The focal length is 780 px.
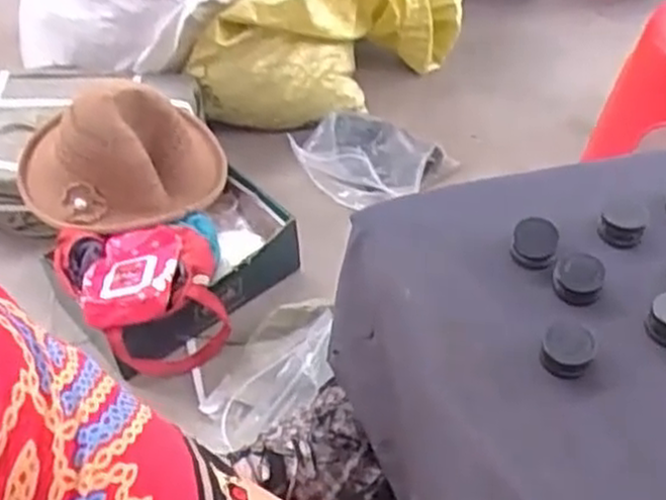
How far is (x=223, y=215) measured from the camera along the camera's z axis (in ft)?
3.99

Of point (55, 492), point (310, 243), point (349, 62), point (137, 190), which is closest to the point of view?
point (55, 492)

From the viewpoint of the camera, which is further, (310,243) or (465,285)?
(310,243)

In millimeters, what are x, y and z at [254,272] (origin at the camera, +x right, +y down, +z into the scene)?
(-110, 32, 1109)

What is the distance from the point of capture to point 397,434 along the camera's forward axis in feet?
1.66

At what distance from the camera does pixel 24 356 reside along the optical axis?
25.8 centimetres

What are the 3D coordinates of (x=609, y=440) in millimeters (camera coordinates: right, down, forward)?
(163, 113, 449)

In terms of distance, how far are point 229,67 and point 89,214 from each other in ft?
1.19

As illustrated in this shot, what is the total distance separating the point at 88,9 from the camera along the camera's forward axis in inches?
50.56

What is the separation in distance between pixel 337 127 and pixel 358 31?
190 millimetres

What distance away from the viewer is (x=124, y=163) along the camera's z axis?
1.09m

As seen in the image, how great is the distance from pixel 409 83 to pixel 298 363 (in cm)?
87.6

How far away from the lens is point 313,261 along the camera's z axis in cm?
127.2

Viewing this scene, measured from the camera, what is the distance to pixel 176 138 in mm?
1156

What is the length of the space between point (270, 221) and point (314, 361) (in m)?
0.37

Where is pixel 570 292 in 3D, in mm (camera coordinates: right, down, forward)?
(161, 29, 519)

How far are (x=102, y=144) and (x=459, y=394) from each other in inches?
29.98

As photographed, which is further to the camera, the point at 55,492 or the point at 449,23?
the point at 449,23

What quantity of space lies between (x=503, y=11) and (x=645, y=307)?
1329mm

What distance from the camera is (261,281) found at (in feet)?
3.71

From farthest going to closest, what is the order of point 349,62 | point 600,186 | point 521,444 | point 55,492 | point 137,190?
point 349,62 → point 137,190 → point 600,186 → point 521,444 → point 55,492

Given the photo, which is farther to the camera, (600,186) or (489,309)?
(600,186)

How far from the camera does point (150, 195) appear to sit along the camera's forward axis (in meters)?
1.10
